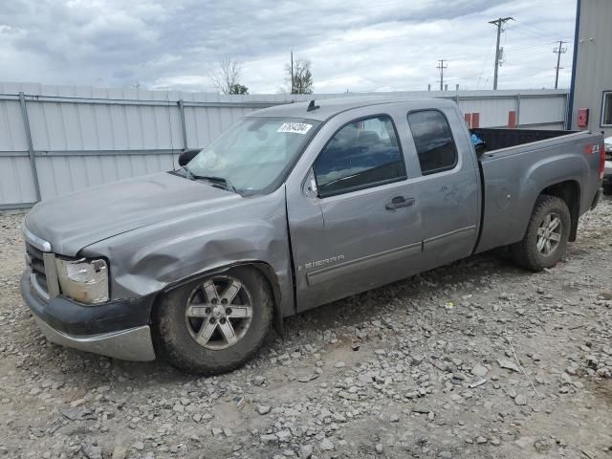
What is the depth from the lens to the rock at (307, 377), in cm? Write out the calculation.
Edge pixels: (297, 381), (319, 375)
Physical size across the view ≈ 15.2 cm
Apparent size = √((319 - 297)² + (381 - 375)²) = 23 px
Focal length ≈ 510 px
Depth = focal length · physical size / apparent size = 510 · 15.2 / 23 = 337.0 cm
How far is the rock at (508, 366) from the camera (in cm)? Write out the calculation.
Edge pixels: (497, 361), (518, 368)
Physical size across the view ≈ 15.5 cm
Apparent size = √((518 - 497)² + (368 - 361)²) = 22 px
Depth = focal length · physical size / apparent size = 510 · 15.5 / 22 = 359.3 cm
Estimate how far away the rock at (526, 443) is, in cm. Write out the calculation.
Edge pixels: (515, 443), (535, 440)
Physical size across the view ≈ 10.7 cm
Apparent size = √((535 - 515)² + (443 - 440)²) = 20 px
Depth = focal length · physical size / apparent size = 510 · 10.7 / 20 = 272.9 cm
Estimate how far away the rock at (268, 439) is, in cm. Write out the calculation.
Edge pixels: (260, 439), (277, 438)
Physical size across the view ≈ 9.7 cm
Apparent size = √((277 - 260)² + (439 - 438)²) = 17 px
Depth = focal length · physical size / apparent size = 510 · 9.7 / 17 = 291.0 cm
